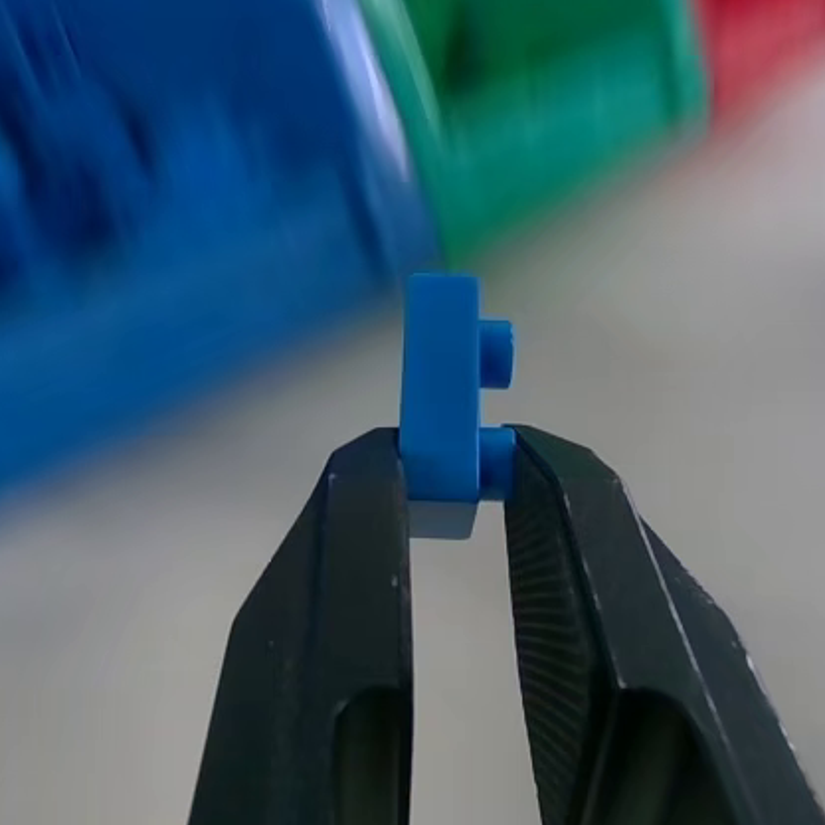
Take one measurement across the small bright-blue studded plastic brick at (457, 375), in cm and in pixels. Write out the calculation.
Actual size ≈ 3.4 cm
Endpoints: (457, 275), (457, 539)
Size in pixels = 539 - 275 = 264 px
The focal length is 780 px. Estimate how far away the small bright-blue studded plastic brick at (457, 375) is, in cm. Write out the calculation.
Distance = focal length * actual size / size in pixels = 780 * 3.4 / 264 = 10.0 cm
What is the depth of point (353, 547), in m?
0.070
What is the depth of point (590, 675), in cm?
6.0
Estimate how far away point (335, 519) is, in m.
0.074
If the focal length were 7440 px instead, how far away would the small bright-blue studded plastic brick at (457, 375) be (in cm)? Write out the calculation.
Distance = focal length * actual size / size in pixels = 7440 * 3.4 / 264 = 95.8 cm
